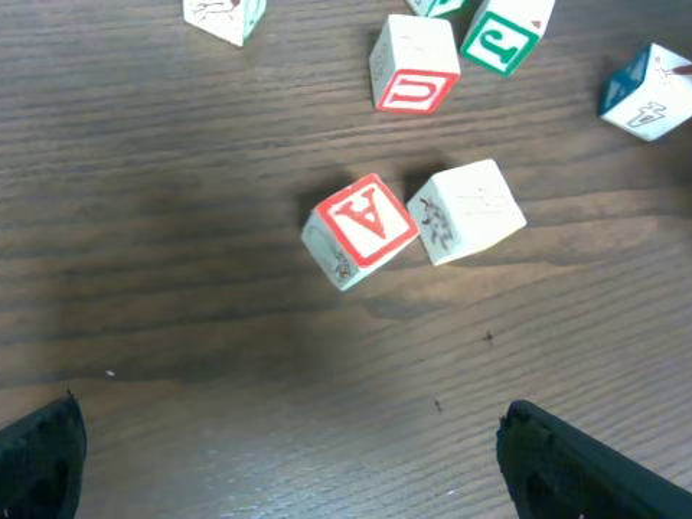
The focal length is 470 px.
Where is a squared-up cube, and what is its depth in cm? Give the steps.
Pixel: (362, 228)
Opposite edges: (316, 258), (397, 201)
Size in the image = √((397 − 316)² + (258 − 201)²) = 99 px
Actual size ≈ 3.9 cm
Depth = focal length × actual size ÷ size in the image = 470 × 3.9 ÷ 99 = 18.5 cm
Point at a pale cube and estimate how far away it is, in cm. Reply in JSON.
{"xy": [506, 33], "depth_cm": 22.8}
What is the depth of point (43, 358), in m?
0.166
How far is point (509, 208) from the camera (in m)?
0.185
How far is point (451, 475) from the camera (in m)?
0.179
